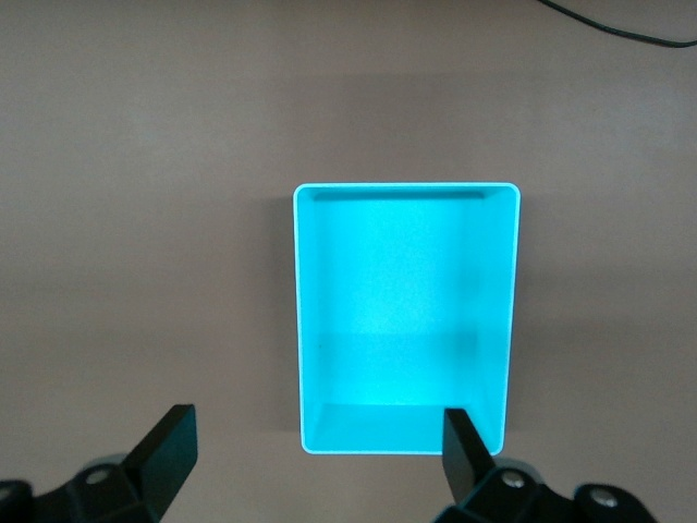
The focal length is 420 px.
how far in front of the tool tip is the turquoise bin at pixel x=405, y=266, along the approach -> 39.7 cm
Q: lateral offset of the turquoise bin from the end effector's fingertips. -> 8.7 cm right
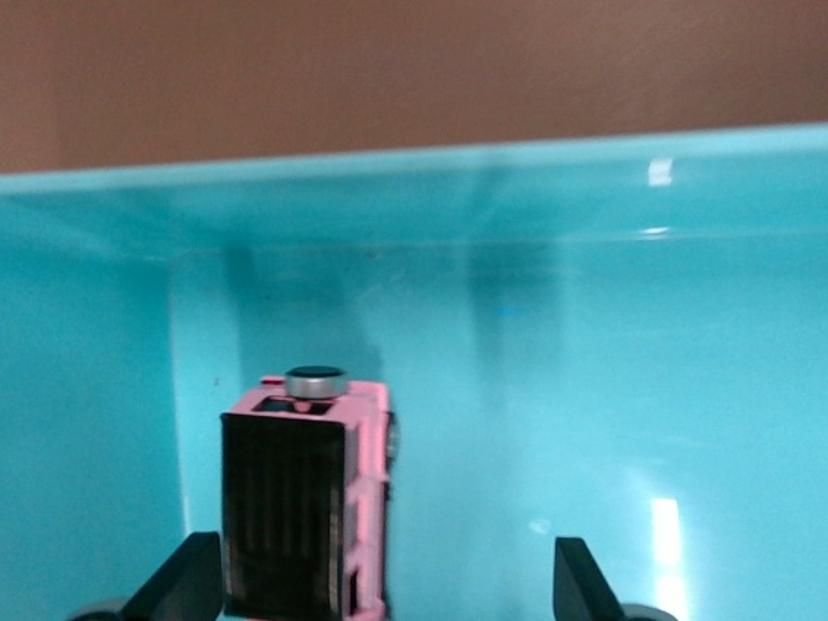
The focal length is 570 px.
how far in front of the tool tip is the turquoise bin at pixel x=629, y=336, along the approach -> 4.8 cm
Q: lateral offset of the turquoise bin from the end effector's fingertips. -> 8.4 cm right
